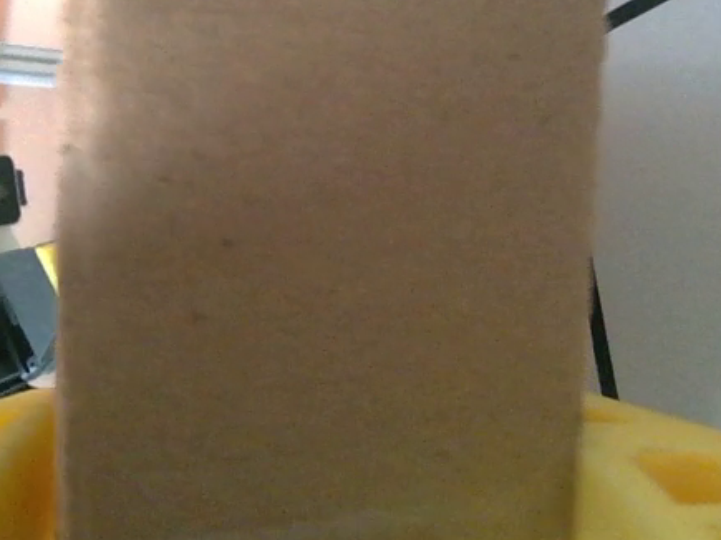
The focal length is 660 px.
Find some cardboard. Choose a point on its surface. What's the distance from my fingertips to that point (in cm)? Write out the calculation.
Where the fingertips would meet: at (289, 418), depth ≈ 9.3 cm
Cardboard: at (332, 83), depth ≈ 6.3 cm
Forward = object depth - fingertip depth = 6.3 - 9.3 = -3.0 cm
Right of the fingertips ≈ 0.3 cm
Down from the fingertips ≈ -4.3 cm
Total distance = √(forward² + right² + down²) = √((-3.0)² + 0.3² + (-4.3)²) = 5.3 cm
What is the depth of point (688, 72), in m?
0.120
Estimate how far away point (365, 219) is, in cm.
6.4
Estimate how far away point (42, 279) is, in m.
0.326
